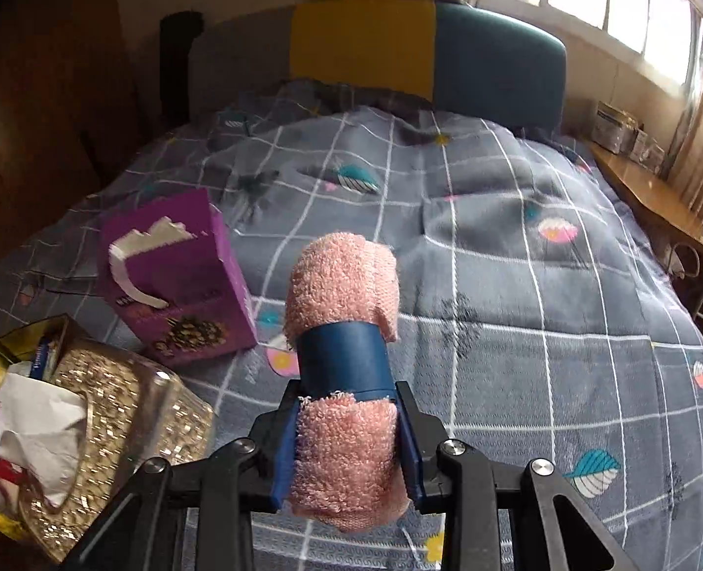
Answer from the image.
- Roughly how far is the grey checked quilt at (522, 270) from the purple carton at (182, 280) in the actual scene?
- 361 millimeters
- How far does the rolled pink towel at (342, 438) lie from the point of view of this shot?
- 83 millimeters
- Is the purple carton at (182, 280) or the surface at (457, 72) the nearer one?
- the purple carton at (182, 280)
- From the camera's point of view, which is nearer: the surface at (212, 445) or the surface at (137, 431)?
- the surface at (137, 431)
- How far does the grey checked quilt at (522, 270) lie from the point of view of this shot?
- 334 millimeters
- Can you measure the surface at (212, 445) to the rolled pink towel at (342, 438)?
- 183 millimeters
